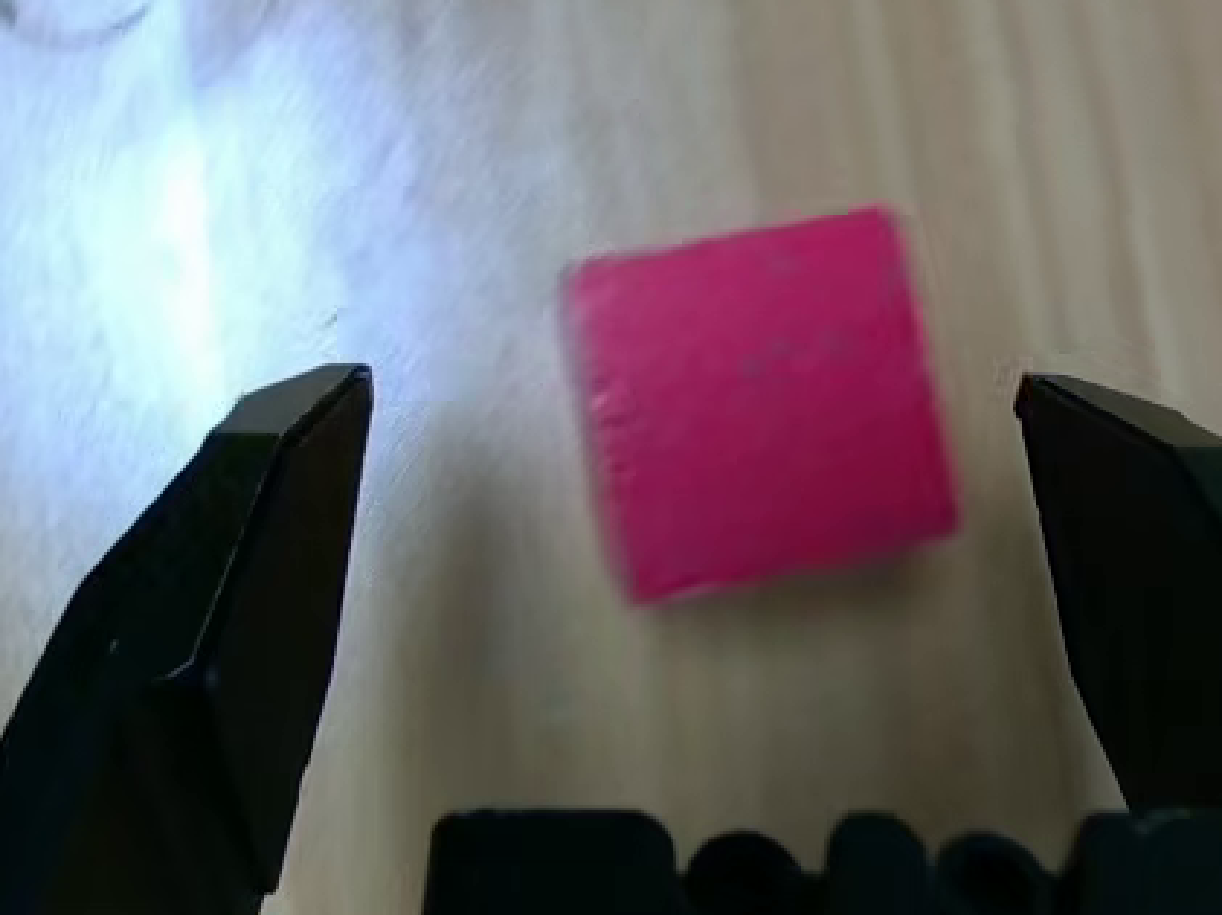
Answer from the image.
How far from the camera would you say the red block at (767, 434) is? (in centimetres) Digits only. 12.2
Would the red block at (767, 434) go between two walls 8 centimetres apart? Yes.
